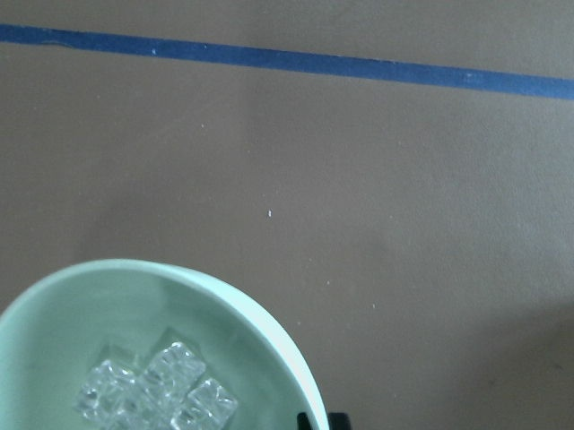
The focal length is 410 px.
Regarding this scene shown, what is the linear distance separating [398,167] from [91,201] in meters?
0.163

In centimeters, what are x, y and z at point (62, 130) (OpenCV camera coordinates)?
(-12.2, -4.5, 22.4)

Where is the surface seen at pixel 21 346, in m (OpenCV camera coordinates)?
(-0.114, 0.057, 0.177)

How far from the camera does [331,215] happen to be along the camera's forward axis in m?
0.213

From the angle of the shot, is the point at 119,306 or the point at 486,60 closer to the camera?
the point at 119,306

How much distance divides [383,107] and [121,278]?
0.490 ft

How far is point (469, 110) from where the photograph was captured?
0.209m

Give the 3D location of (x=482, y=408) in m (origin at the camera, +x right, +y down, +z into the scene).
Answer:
(0.097, 0.098, 0.207)

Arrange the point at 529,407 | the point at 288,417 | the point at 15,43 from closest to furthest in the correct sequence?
the point at 288,417 → the point at 529,407 → the point at 15,43

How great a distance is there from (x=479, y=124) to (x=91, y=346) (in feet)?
0.692

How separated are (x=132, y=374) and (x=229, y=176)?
0.342 ft

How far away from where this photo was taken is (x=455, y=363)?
0.682 feet

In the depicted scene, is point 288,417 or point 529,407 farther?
point 529,407

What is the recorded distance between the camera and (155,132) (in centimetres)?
22.0

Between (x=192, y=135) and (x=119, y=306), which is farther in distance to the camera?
(x=192, y=135)

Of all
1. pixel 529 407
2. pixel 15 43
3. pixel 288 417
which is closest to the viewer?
pixel 288 417

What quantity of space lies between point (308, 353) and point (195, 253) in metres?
0.078

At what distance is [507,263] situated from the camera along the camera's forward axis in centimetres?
20.7

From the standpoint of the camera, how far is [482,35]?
209 mm

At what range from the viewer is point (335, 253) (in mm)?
213

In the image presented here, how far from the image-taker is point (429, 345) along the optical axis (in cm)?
20.9

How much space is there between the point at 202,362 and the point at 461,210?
0.474 feet

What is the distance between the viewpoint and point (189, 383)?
0.181 metres
